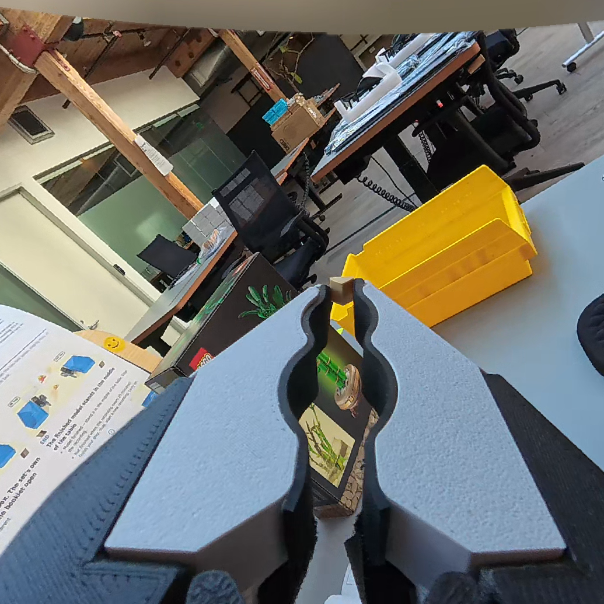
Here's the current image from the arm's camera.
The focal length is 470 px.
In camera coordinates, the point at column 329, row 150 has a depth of 201.3 cm.
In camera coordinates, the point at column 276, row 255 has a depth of 291.8 cm.
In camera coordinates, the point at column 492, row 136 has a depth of 202.2 cm.
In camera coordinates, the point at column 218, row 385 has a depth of 9.5 cm.
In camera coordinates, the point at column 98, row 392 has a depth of 55.9 cm.
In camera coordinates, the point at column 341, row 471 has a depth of 52.4 cm.
